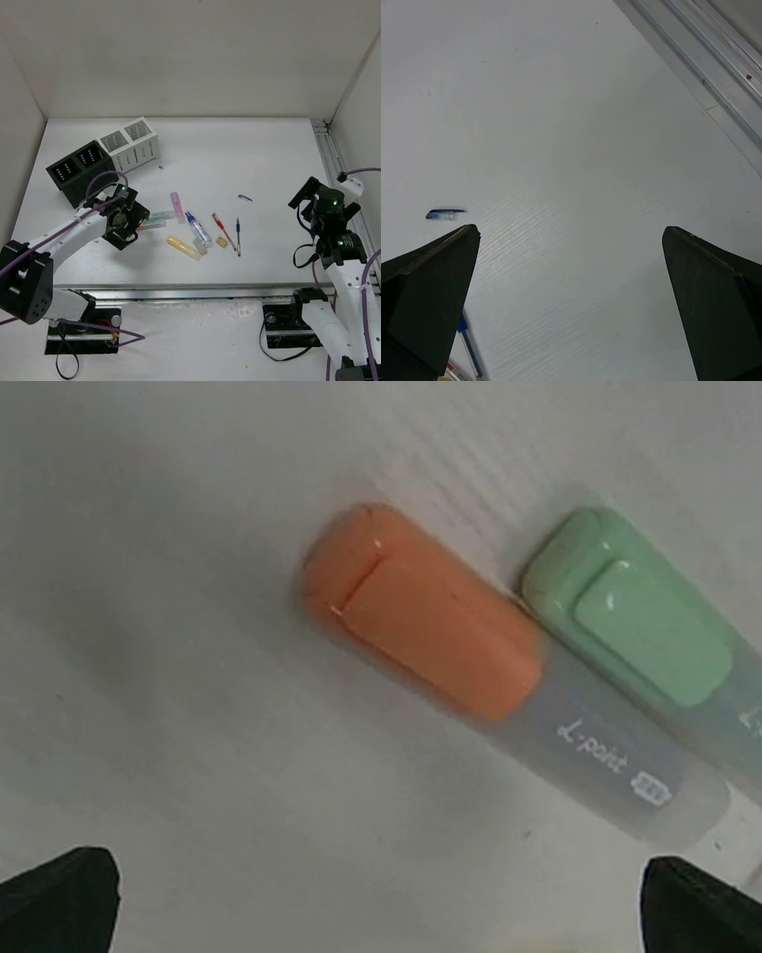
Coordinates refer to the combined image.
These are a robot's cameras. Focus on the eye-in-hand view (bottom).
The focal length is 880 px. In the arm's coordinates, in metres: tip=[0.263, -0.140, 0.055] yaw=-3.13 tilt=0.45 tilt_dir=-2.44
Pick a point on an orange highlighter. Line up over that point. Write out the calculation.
Orange highlighter: at (426, 631)
Going straight down, the gripper lands at: (315, 754)
Gap right in the image ≈ 0.016 m
Gap up in the image ≈ 0.033 m
Image right, in the arm's axes = (cos(yaw), sin(yaw)) = (cos(-3.13), sin(-3.13)) = (-1.000, -0.012)
Image up, in the arm's axes = (-sin(yaw), cos(yaw)) = (0.012, -1.000)
Move = gap right × image right + gap up × image up = 0.016 × (-1.000, -0.012) + 0.033 × (0.012, -1.000) = (-0.016, -0.033) m
Goal = tip + move = (0.263, -0.140) + (-0.016, -0.033) = (0.247, -0.173) m
Distance to move = √((-0.016)² + (-0.033)²) = 0.037 m
Lined up to begin with (within 0.02 m)? 0.037 ≥ 0.02, so no
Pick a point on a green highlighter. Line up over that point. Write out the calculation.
Green highlighter: at (663, 642)
Going straight down, the gripper lands at: (315, 754)
Gap right in the image ≈ 0.068 m
Gap up in the image ≈ 0.021 m
Image right, in the arm's axes = (cos(yaw), sin(yaw)) = (cos(-3.13), sin(-3.13)) = (-1.000, -0.012)
Image up, in the arm's axes = (-sin(yaw), cos(yaw)) = (0.012, -1.000)
Move = gap right × image right + gap up × image up = 0.068 × (-1.000, -0.012) + 0.021 × (0.012, -1.000) = (-0.068, -0.022) m
Goal = tip + move = (0.263, -0.140) + (-0.068, -0.022) = (0.195, -0.162) m
Distance to move = √((-0.068)² + (-0.022)²) = 0.071 m
Lined up to begin with (within 0.02 m)? 0.071 ≥ 0.02, so no
